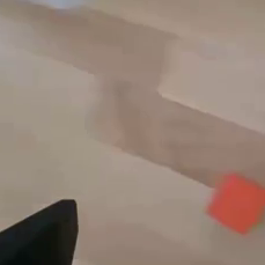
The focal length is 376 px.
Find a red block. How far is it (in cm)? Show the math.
Location: (237, 202)
Endpoints: (213, 192), (264, 214)
Apparent span = √((264 − 213)² + (214 − 192)²) = 56 px
Actual span ≈ 3.7 cm
Depth = focal length × actual span ÷ apparent span = 376 × 3.7 ÷ 56 = 24.8 cm
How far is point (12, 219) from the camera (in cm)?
32.5
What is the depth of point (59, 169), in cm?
31.2
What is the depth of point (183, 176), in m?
0.274
